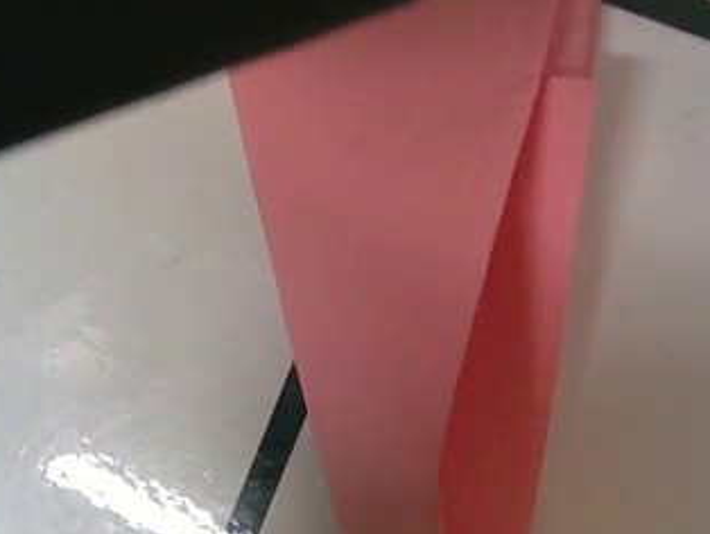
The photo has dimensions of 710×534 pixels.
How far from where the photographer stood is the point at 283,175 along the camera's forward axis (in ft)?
0.335

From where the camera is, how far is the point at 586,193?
0.099 m

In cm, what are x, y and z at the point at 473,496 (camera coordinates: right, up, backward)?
(1.3, -2.5, -9.5)

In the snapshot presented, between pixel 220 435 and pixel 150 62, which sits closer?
pixel 150 62

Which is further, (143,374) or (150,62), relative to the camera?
(143,374)

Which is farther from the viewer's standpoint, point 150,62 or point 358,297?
point 358,297

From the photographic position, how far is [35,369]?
0.364ft

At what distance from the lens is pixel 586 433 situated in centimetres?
9.9

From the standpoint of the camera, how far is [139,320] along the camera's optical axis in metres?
0.108

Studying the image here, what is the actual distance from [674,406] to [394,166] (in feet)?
0.132

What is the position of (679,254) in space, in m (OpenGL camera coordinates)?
(0.035, 0.001, -0.097)

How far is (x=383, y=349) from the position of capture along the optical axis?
96 mm

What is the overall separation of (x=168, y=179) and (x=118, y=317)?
18mm

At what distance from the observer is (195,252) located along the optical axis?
107mm

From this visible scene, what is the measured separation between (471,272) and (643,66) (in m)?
0.029

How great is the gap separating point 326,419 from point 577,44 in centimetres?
4.8

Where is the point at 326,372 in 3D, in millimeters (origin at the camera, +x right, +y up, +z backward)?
(-3, -12, -99)

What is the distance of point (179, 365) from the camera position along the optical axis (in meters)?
0.108

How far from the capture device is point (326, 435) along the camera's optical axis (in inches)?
3.90

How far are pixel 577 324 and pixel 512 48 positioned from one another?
30mm

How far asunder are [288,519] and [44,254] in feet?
0.146
